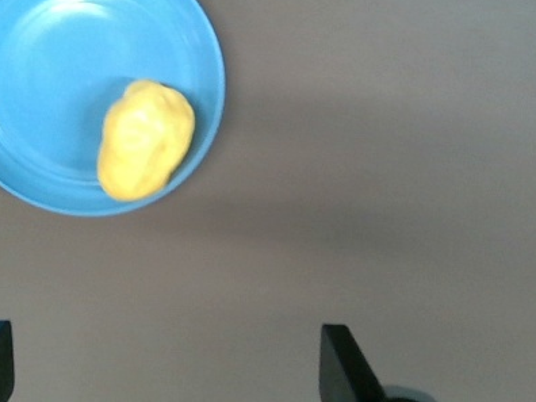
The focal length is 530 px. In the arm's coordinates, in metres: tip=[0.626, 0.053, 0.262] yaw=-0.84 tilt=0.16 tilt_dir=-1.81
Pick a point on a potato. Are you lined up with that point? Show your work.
Potato: pixel (146, 137)
Where the gripper would land: (161, 158)
Gap right in the image ~ -0.009 m
Gap up in the image ~ 0.016 m
Image right, in the arm's axes = (cos(yaw), sin(yaw)) = (cos(-0.84), sin(-0.84)) = (0.667, -0.745)
Image up, in the arm's axes = (-sin(yaw), cos(yaw)) = (0.745, 0.667)
Move = gap right * image right + gap up * image up = -0.009 * (0.667, -0.745) + 0.016 * (0.745, 0.667) = (0.006, 0.017) m
Target = tip + move = (0.626, 0.053) + (0.006, 0.017) = (0.632, 0.070) m
Length of the move = sqrt(0.006**2 + 0.017**2) = 0.018 m
Lined up (within 0.02 m)? 0.018 < 0.02, so yes
